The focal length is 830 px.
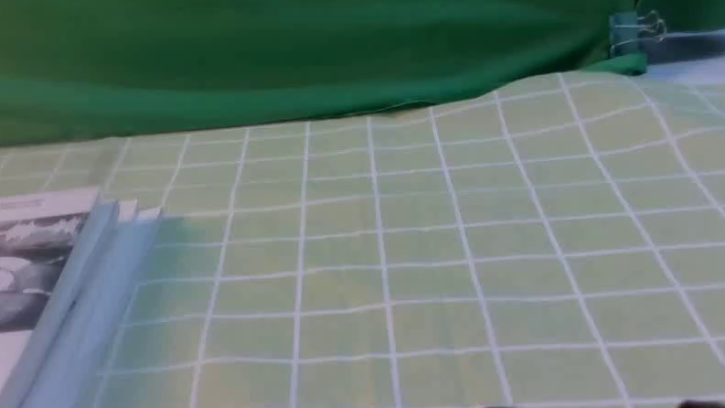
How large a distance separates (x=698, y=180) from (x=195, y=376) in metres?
0.284

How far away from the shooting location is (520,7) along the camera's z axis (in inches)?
23.29

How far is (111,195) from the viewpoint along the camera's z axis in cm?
52.0

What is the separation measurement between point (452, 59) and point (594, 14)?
0.101 metres

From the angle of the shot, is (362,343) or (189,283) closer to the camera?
(362,343)

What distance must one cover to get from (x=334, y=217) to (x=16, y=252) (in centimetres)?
17.1

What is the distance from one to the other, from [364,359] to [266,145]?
0.243m

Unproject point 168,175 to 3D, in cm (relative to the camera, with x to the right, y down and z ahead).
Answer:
(-12.7, -1.9, 53.6)

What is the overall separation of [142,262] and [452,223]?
0.168 metres

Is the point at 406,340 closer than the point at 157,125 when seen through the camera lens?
Yes

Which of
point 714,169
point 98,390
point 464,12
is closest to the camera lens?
point 98,390

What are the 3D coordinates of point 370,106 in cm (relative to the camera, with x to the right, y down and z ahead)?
(0.6, -7.0, 60.5)

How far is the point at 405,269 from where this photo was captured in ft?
1.359

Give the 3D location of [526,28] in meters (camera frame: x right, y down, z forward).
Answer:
(0.113, -0.122, 0.599)

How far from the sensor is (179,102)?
1.973 ft

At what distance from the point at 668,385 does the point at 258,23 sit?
0.374 m

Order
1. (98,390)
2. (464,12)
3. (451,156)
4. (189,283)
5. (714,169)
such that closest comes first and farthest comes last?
(98,390) < (189,283) < (714,169) < (451,156) < (464,12)

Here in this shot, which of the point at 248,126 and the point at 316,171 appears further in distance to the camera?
the point at 248,126

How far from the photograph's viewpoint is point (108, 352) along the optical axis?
36.8cm

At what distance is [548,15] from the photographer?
0.596 meters

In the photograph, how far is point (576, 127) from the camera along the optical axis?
0.527 metres

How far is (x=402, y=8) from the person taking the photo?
0.585m

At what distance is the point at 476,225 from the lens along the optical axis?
1.463 feet
